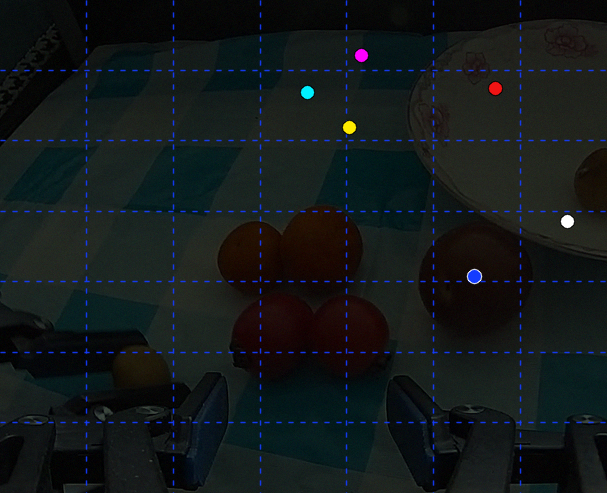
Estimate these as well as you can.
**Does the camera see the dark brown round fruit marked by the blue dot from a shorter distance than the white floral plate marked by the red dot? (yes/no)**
yes

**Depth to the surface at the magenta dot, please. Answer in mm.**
It's about 325 mm away.

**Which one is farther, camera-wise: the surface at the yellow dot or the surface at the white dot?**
The surface at the yellow dot is the more distant one.

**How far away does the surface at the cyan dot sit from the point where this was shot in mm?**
Around 327 mm.

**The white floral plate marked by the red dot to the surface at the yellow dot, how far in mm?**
roughly 84 mm

